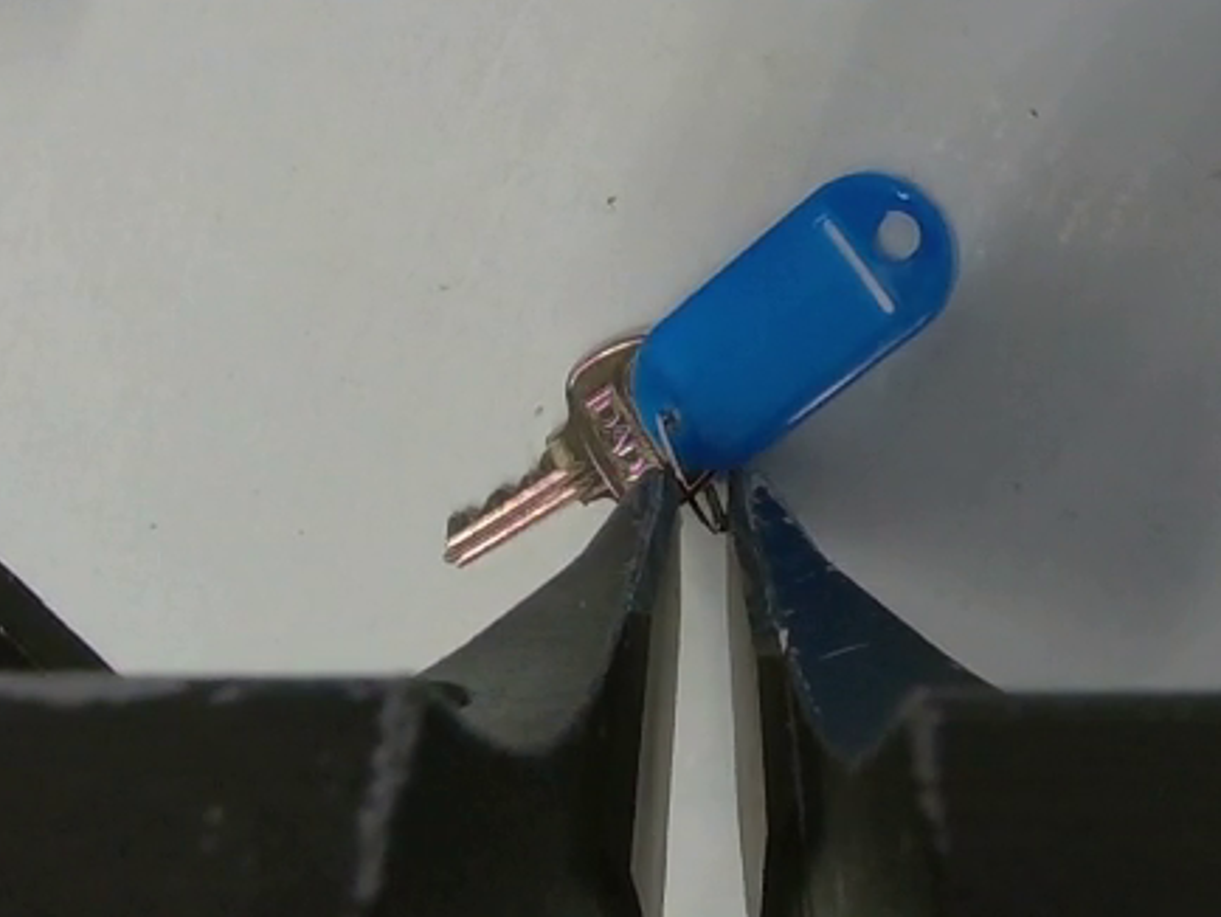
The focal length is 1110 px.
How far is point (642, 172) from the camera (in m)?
0.154
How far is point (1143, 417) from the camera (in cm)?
13.2
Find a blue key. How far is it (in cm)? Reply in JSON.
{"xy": [851, 271], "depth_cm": 14.0}
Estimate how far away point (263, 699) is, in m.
0.035
